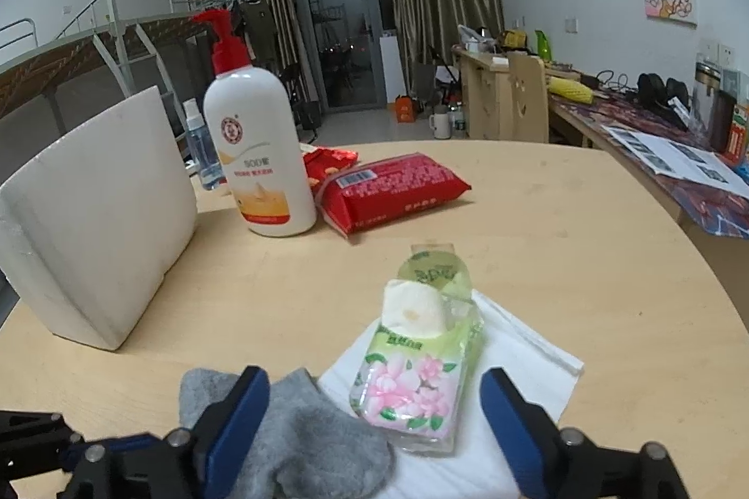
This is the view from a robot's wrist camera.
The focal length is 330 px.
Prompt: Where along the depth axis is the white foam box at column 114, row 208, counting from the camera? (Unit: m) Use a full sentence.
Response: The estimated depth of the white foam box at column 114, row 208 from the camera is 0.187 metres.

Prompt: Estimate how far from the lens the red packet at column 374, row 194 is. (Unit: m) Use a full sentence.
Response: The depth of the red packet at column 374, row 194 is 0.243 metres.

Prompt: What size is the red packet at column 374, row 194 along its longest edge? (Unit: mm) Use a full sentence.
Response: Judging from the image, the red packet at column 374, row 194 is about 110 millimetres long.

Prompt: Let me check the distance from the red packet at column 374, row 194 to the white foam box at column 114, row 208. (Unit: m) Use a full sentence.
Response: The distance separating the red packet at column 374, row 194 and the white foam box at column 114, row 208 is roughly 0.207 metres.

